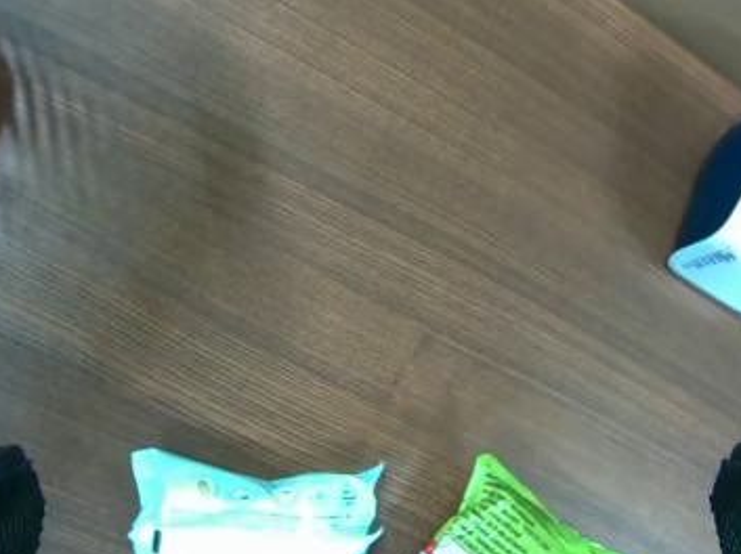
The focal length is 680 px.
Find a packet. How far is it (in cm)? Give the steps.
Pixel: (250, 544)
Edges: (131, 532), (374, 540)
Size in the image = √((374 - 131)² + (540 - 532)²) = 243 px
True size ≈ 11.4 cm
Distance from the camera = focal length · true size / size in the image = 680 · 11.4 / 243 = 31.9 cm
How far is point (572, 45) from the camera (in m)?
0.462
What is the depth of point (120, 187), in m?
0.354
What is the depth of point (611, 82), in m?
0.468
